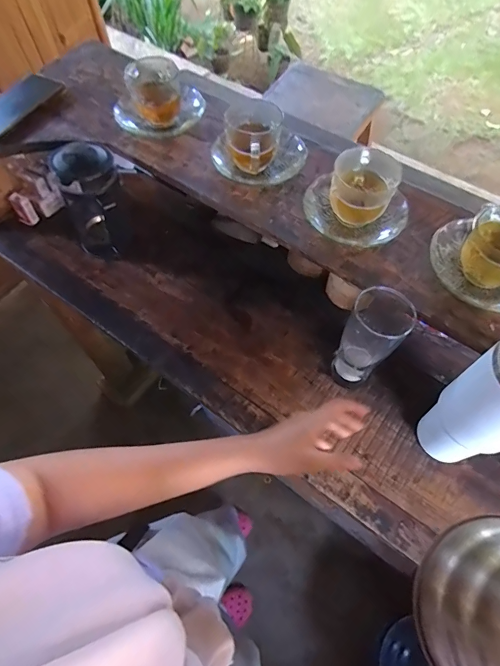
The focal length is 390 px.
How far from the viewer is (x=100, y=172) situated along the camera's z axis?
556 mm

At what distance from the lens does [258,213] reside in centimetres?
54.4

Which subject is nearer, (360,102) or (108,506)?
(108,506)

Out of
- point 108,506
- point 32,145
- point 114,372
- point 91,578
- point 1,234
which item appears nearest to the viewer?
point 91,578

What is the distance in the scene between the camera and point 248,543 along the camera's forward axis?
1.211 m

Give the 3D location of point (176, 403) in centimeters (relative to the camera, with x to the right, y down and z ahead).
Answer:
(-26.9, 25.8, 141.2)

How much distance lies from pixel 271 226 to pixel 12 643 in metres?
0.475

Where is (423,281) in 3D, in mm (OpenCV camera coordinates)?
(216, -65, 481)

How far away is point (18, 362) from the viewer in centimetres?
166.6

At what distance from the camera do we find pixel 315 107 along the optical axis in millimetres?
1057

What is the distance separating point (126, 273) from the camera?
653mm

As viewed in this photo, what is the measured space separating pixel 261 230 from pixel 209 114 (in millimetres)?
243

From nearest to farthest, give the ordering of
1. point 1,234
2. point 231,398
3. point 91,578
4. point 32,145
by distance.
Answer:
point 91,578
point 231,398
point 32,145
point 1,234

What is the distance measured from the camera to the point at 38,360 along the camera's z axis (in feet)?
5.596

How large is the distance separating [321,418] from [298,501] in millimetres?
1013

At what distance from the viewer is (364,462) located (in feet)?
1.701

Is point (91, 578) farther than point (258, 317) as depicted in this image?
No

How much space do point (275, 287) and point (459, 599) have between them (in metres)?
0.485

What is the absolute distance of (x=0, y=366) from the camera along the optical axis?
5.379 feet

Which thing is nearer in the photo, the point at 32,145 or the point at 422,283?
the point at 422,283

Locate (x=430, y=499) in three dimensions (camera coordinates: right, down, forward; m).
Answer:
(0.230, 0.212, 0.493)

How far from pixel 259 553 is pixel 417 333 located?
0.915 metres

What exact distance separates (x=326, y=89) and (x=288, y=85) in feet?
0.363
